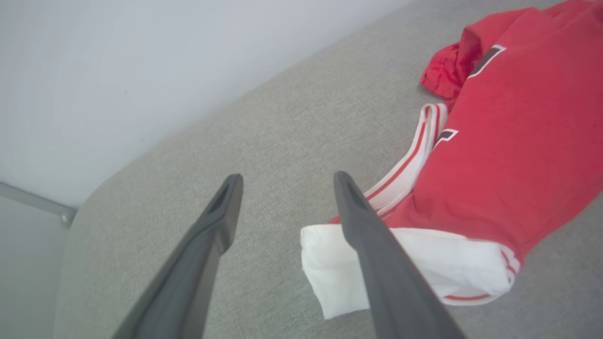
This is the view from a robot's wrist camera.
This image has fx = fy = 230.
<question>Need depth of the surface at (322, 102) from the camera. Give it in cm. Digits only.</question>
<answer>32.3</answer>
<question>what is distance between the surface at (422, 30) and the surface at (483, 145)
Give it in cm. Digits only.</question>
<answer>26.4</answer>
<question>In three-dimensional space, how far apart are the surface at (322, 102) and the surface at (360, 172)? Give it in cm. Digits only.</question>
<answer>12.6</answer>
<question>Tell me the distance from the viewpoint to the surface at (360, 172). Give it in cm. Digits only.</question>
<answer>24.7</answer>
<question>Given 18 cm, is the surface at (422, 30) nearer the camera than that? Answer yes or no.</question>
<answer>no</answer>
<question>Please compare the surface at (259, 33) and the surface at (354, 225) and say which is nearer to the camera.</question>
<answer>surface at (354, 225)</answer>
